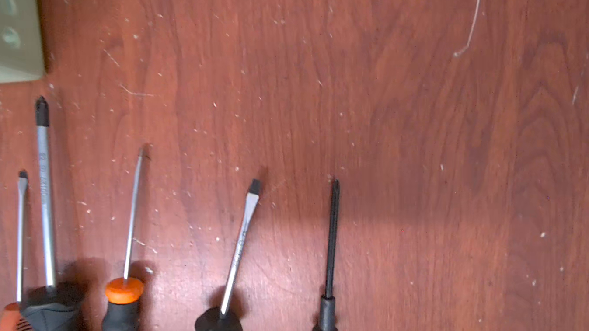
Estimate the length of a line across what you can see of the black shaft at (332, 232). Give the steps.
Real span ≈ 6.6 cm
Edges: (328, 298), (336, 179)
Span in the image = √((336 - 328)² + (298 - 179)²) = 119 px
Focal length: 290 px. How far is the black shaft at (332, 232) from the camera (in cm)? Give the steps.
Distance = focal length × real span / span in the image = 290 × 6.6 / 119 = 16.1 cm
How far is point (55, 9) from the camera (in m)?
0.162
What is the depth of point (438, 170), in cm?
17.4
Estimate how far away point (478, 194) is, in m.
0.176
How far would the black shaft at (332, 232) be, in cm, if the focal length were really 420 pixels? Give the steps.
Distance = focal length × real span / span in the image = 420 × 6.6 / 119 = 23.3 cm
